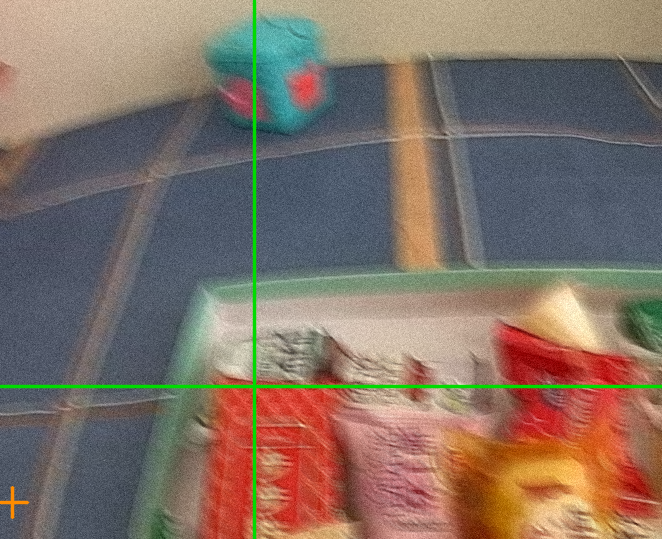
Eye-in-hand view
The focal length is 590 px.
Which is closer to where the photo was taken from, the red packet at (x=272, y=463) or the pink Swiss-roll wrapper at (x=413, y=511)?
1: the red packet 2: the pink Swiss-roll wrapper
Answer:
2
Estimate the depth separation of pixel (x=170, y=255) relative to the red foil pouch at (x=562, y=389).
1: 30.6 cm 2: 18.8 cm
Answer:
2
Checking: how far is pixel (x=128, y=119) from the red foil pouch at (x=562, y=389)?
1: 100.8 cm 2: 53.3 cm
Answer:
2
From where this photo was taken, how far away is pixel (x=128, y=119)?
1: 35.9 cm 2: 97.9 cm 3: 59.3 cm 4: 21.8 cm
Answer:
3
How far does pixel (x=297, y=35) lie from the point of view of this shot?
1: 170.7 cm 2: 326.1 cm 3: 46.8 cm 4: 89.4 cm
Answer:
3
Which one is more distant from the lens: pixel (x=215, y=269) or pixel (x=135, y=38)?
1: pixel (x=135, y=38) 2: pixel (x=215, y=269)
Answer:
1
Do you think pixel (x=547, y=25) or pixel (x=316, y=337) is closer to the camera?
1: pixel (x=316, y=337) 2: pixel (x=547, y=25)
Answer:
1
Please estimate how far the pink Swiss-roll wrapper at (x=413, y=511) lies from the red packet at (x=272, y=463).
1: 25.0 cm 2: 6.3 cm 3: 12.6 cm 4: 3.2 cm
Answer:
2
